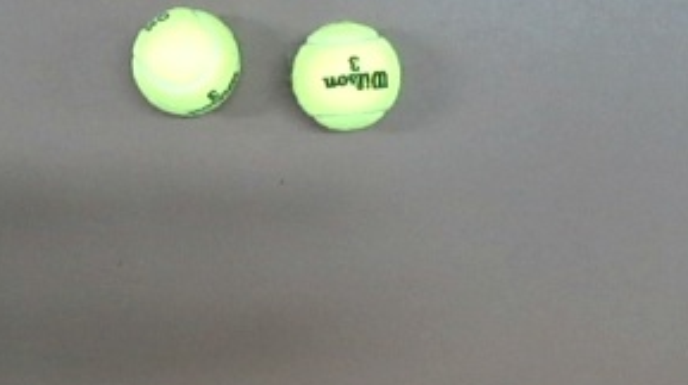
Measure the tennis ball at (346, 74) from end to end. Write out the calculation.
True span ≈ 6.6 cm
Edge pixels: (346, 22), (346, 129)
Span in the image = 129 - 22 = 107 px
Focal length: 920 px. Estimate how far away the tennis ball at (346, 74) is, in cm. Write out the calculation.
Distance from the camera = focal length · true span / span in the image = 920 · 6.6 / 107 = 56.7 cm
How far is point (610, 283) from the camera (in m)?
0.64
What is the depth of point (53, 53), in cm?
62.1
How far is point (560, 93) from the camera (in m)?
0.62
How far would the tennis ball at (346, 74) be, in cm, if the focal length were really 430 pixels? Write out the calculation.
Distance from the camera = focal length · true span / span in the image = 430 · 6.6 / 107 = 26.5 cm
